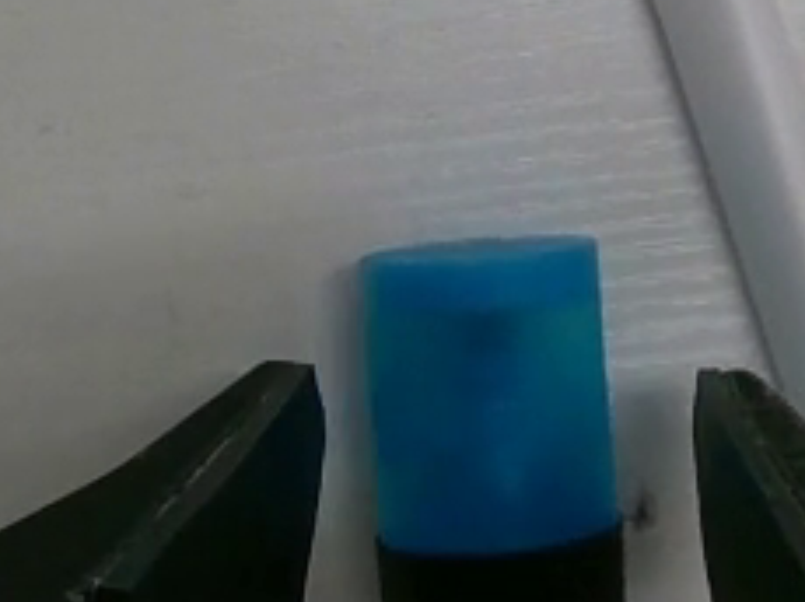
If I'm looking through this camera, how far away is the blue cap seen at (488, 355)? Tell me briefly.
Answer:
5.7 inches or so.
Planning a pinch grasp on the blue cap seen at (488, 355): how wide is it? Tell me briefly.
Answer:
The blue cap seen at (488, 355): about 1.0 inches.
